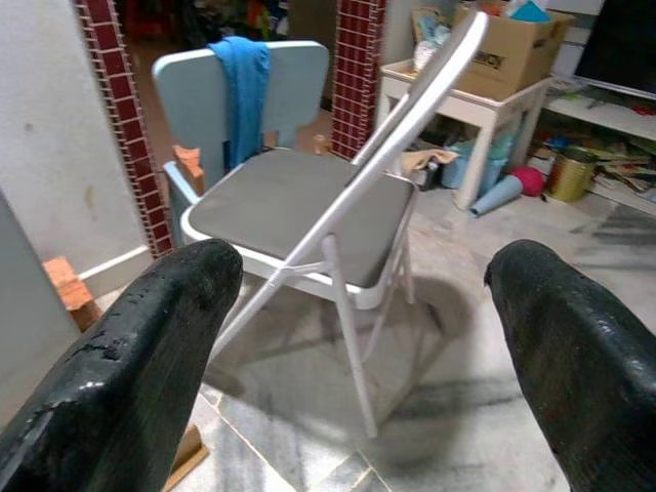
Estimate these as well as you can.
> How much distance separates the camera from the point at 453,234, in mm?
1377 mm
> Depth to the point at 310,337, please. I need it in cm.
101.1 cm
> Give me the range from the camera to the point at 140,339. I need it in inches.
2.4 in
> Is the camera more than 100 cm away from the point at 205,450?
no
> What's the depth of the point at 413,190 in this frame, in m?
0.850 m
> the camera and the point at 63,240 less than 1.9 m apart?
yes
